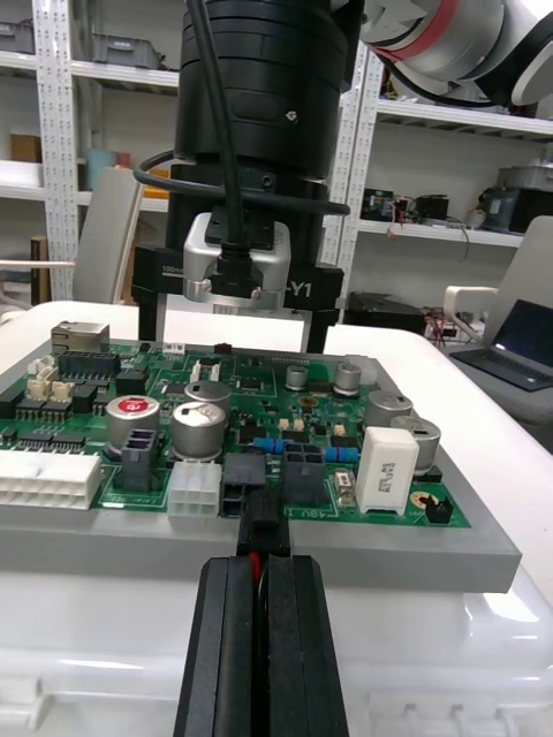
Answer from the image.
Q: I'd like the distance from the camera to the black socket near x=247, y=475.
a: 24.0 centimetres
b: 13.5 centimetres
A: b: 13.5 centimetres
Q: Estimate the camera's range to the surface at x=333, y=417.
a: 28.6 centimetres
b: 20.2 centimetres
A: b: 20.2 centimetres
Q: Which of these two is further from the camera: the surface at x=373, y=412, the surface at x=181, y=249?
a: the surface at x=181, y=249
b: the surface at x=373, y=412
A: a: the surface at x=181, y=249
